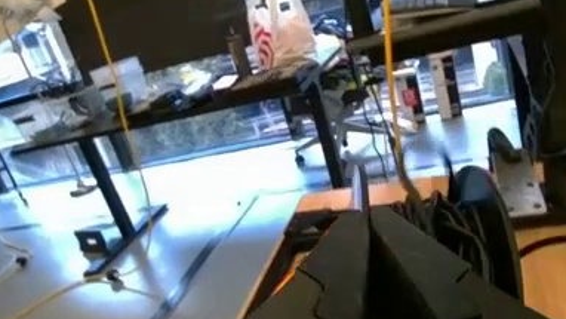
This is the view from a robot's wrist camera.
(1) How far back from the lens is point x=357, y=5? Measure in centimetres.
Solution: 100.1
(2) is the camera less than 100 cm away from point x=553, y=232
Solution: Yes.
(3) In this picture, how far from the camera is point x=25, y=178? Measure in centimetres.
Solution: 429.1
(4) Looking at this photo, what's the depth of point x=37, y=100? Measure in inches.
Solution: 99.1
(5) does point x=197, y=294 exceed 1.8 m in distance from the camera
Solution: Yes.
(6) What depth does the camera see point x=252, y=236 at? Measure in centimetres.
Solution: 259.6
